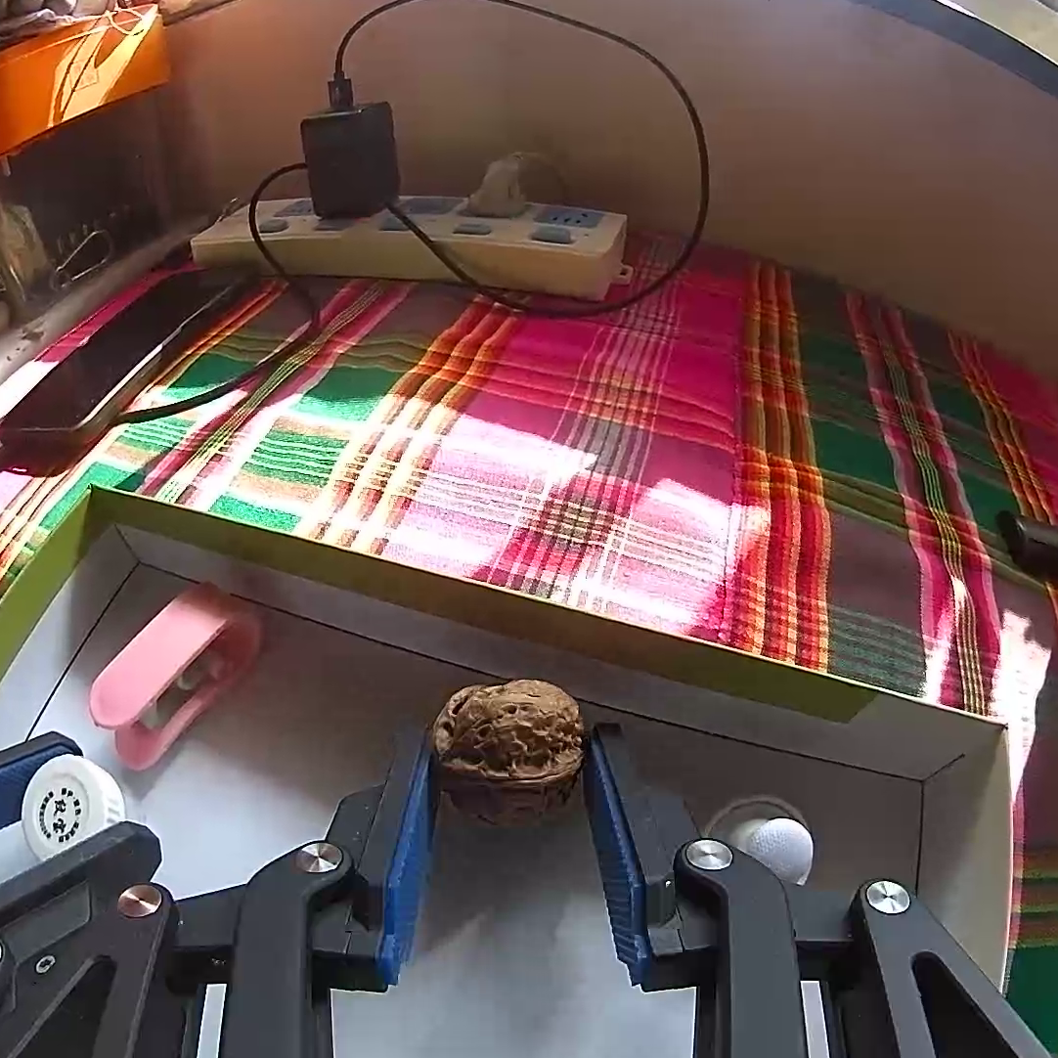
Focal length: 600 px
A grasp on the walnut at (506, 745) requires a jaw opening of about 2.7 centimeters.
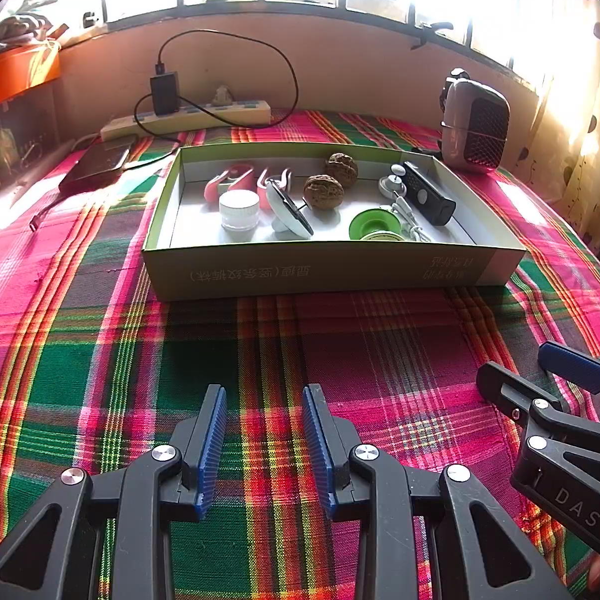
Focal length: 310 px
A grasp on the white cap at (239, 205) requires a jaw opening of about 2.6 centimeters.
